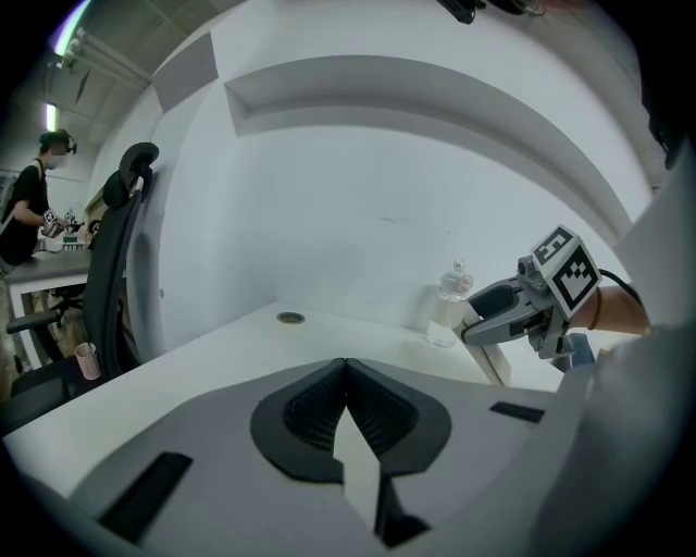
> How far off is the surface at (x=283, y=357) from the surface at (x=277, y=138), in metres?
0.606
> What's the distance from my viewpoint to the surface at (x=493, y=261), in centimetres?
37.9
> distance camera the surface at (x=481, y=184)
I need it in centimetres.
35.4
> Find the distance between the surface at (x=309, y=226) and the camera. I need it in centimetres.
42.9
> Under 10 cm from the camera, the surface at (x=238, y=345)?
no
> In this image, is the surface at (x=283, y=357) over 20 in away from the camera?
no
